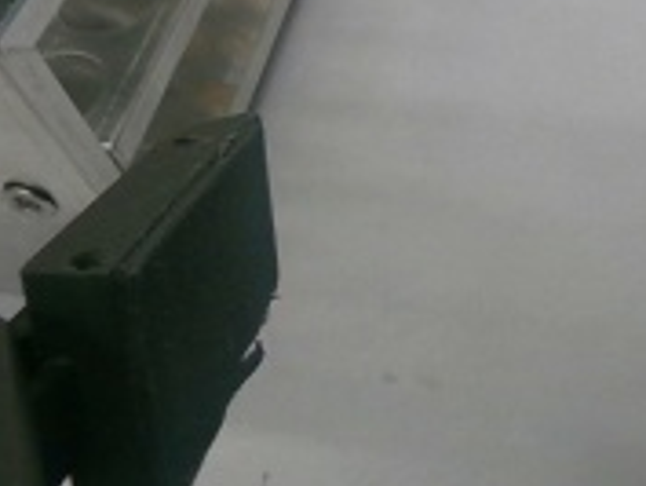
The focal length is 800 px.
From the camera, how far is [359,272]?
16.6cm

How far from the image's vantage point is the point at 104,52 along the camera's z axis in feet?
0.485

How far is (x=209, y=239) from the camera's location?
8.6 cm

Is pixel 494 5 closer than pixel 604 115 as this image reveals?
No

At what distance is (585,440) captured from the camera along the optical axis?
0.137m

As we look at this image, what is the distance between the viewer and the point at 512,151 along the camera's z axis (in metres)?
0.174

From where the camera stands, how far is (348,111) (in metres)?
0.190

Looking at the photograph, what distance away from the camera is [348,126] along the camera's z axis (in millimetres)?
188

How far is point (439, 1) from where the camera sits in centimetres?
20.5

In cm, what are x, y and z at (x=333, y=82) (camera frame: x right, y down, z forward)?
(0.3, -3.9, 19.6)

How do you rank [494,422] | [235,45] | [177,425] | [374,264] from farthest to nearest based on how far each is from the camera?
[235,45], [374,264], [494,422], [177,425]

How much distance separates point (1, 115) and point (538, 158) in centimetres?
10.4

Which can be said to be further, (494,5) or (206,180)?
(494,5)

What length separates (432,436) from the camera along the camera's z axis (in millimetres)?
144

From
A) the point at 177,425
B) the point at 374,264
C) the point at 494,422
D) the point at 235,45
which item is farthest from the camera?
the point at 235,45

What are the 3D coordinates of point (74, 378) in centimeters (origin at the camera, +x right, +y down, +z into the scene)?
(-2.0, 1.1, 7.5)

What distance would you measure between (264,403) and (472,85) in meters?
0.087

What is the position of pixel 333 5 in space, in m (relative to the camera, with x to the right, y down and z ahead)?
(0.003, -0.063, 0.212)

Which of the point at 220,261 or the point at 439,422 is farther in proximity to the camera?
the point at 439,422

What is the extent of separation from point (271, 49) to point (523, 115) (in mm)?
68

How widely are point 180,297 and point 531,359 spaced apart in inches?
3.41

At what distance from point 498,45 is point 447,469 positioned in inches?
4.12
